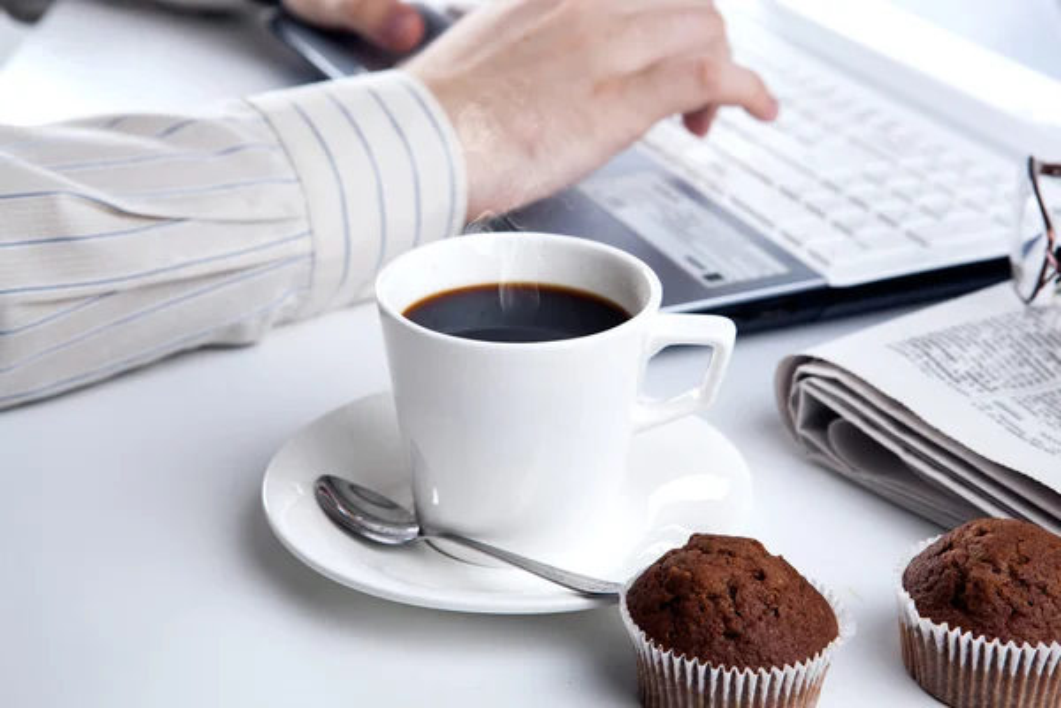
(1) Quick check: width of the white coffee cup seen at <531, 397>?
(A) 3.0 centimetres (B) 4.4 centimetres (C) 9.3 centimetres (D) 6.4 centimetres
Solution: (C) 9.3 centimetres
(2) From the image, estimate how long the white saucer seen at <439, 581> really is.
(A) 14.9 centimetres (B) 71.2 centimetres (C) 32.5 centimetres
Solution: (A) 14.9 centimetres
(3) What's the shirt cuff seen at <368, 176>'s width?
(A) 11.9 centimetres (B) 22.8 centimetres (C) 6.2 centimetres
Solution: (C) 6.2 centimetres
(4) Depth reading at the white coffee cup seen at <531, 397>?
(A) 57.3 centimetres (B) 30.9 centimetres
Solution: (A) 57.3 centimetres
